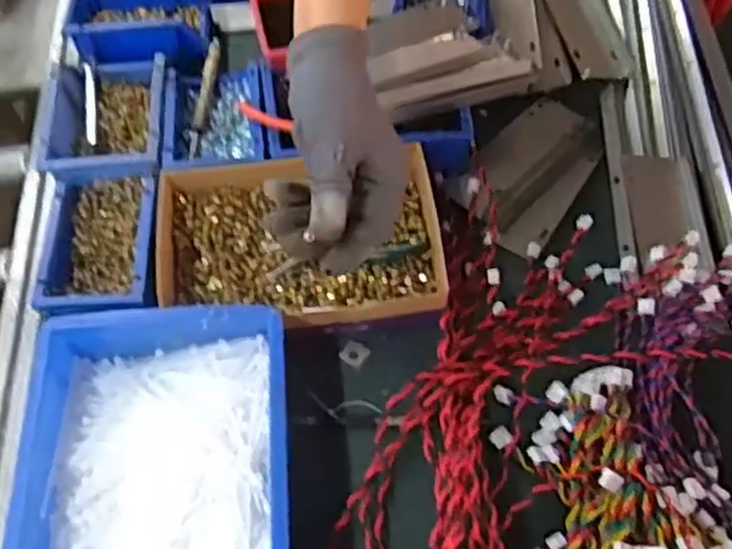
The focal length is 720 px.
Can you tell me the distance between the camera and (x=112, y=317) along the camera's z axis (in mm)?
618

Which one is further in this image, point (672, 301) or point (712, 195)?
point (712, 195)

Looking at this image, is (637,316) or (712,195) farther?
(712,195)

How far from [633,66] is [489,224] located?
268 mm

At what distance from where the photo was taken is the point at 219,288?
0.698 meters

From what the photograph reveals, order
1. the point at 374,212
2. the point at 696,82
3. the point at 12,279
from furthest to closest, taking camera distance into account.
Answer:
the point at 696,82 > the point at 12,279 > the point at 374,212

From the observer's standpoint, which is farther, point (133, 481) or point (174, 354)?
point (174, 354)

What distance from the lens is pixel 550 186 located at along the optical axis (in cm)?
76.1

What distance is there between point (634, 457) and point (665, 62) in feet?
1.534

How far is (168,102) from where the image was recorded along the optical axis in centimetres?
74.0

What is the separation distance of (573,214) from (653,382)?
18.8cm

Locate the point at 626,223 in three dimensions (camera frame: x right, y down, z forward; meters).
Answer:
(0.254, -0.050, 0.720)

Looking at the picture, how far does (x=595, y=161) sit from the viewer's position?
767mm

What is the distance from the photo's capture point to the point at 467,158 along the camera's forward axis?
2.540 feet

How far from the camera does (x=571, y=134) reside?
0.791 m

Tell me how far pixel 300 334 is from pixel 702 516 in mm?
369

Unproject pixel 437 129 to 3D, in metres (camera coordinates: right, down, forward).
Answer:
(0.074, -0.151, 0.759)

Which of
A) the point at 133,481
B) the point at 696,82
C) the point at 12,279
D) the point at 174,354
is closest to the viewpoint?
the point at 133,481

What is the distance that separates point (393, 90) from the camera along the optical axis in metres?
0.707

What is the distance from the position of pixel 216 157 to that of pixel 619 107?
44.1cm

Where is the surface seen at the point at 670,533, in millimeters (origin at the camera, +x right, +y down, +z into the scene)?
(234, 200, 571)

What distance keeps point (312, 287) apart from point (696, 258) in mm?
351

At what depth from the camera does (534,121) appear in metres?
0.800
